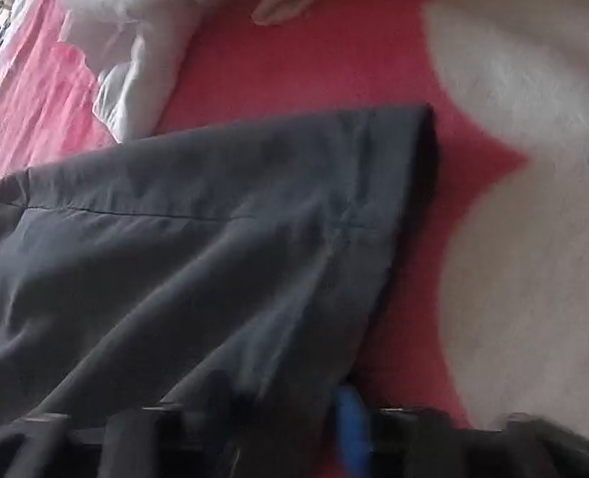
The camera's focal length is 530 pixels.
**Question:** How much distance separates the camera from the spot at pixel (485, 411)?
**Answer:** Roughly 11.3 centimetres

**Question:** How much distance separates the camera from the spot at pixel (375, 449)?
**Answer:** Roughly 8.9 centimetres

**Question:** How much distance separates the camera from the spot at pixel (541, 282)?
**Answer:** Roughly 11.3 centimetres

**Question:** How much distance separates the camera from the spot at pixel (277, 134)?
**Answer:** Roughly 16.4 centimetres

**Question:** How much distance separates the camera from the spot at pixel (578, 333)?
**Answer:** Roughly 10.4 centimetres

**Question:** How much distance separates the camera from the spot at pixel (132, 191)?
**Answer:** Roughly 20.2 centimetres

